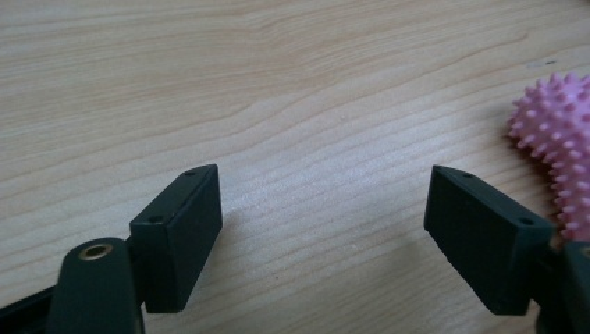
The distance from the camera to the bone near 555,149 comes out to 0.112m.
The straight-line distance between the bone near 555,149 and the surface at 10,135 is 0.216m.
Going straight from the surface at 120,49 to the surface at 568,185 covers 0.201m.
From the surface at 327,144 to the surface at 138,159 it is 0.078m.
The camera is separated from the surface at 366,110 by 0.137m.
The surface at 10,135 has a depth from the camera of 0.124m.
